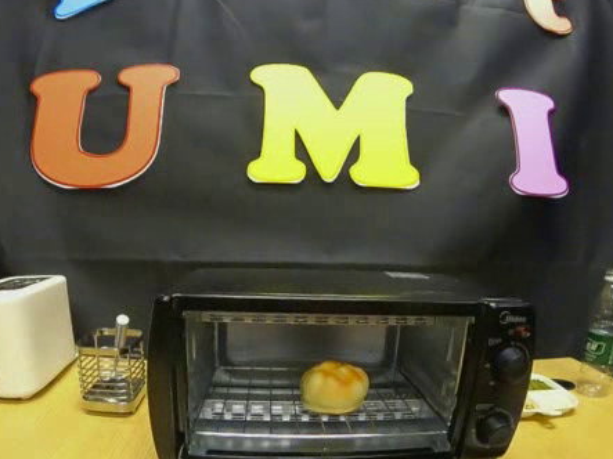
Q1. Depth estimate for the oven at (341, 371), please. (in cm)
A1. 39.7 cm.

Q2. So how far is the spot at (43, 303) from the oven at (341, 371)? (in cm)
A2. 41.1 cm.

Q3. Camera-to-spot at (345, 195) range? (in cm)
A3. 83.3 cm.

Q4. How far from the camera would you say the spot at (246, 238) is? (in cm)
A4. 79.8 cm.

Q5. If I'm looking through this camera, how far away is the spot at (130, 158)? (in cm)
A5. 77.0 cm.

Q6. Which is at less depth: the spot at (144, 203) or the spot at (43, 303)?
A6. The spot at (43, 303).

